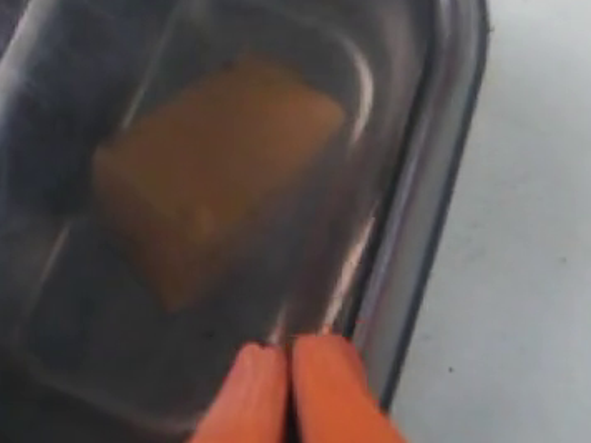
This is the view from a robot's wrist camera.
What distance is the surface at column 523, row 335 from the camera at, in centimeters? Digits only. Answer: 21.7
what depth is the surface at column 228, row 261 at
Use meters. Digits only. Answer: 0.213
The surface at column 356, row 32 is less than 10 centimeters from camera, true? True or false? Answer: false
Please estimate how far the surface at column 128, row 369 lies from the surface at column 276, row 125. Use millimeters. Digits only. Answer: 74
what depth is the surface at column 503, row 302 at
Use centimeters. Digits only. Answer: 21.8
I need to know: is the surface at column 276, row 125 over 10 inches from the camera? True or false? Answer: false
